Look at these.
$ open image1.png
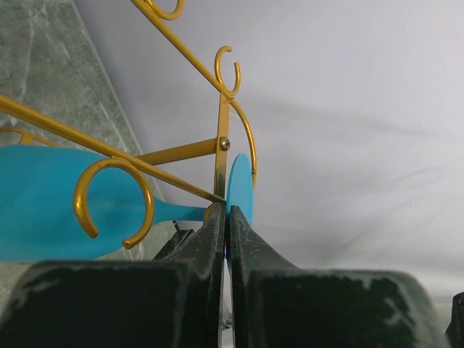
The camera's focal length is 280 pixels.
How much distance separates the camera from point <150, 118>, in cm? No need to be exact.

59 cm

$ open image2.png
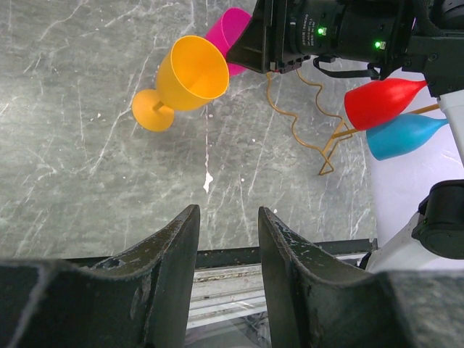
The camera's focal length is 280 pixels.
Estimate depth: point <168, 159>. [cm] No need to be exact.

49 cm

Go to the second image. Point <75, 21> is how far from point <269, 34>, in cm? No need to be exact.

31 cm

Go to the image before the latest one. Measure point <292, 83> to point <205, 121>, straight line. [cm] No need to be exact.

18 cm

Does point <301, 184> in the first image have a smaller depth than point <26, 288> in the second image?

no

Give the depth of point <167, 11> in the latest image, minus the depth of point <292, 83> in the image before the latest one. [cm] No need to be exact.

7 cm

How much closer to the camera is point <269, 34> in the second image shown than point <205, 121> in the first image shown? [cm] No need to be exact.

23 cm

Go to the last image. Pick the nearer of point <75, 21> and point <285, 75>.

point <75, 21>

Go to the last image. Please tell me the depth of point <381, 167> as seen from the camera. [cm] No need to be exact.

90 cm

